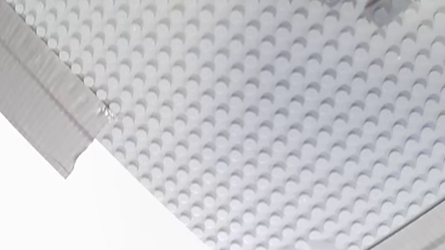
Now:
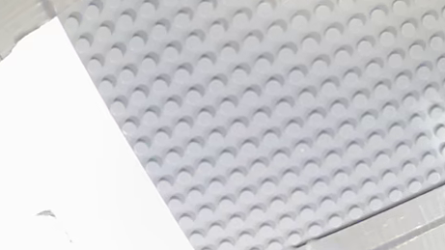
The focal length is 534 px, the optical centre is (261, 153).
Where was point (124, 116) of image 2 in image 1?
[165, 199]
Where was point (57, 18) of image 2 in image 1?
[96, 140]
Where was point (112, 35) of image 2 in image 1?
[136, 145]
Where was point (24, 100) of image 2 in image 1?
[95, 200]
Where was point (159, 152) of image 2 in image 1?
[199, 220]
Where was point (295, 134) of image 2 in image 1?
[293, 189]
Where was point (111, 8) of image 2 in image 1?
[129, 127]
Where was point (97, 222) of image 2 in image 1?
out of view
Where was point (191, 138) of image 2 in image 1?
[218, 206]
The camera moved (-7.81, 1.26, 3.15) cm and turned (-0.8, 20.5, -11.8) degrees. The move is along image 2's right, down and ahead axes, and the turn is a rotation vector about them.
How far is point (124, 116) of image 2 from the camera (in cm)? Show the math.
Same point in image 1: (165, 199)
Lens distortion: too large to triangulate
Depth ≈ 17.2 cm
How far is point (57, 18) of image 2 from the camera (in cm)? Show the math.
Same point in image 1: (96, 140)
Lens distortion: too large to triangulate
Depth ≈ 15.4 cm
